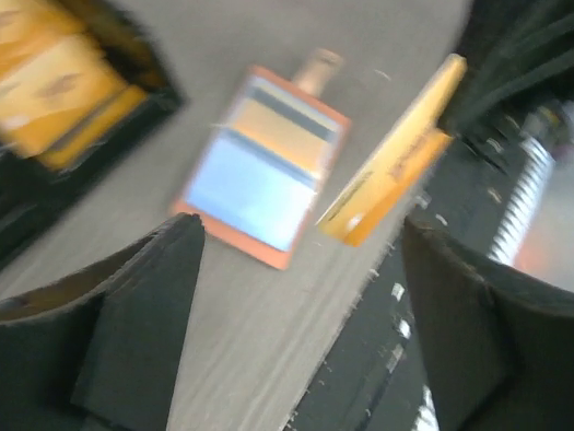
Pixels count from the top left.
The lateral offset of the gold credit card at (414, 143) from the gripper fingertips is 4.7 cm to the right.
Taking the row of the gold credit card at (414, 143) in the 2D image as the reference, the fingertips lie below it.
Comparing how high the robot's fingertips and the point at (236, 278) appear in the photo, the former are higher.
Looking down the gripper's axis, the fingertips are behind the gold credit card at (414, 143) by 4.2 cm.
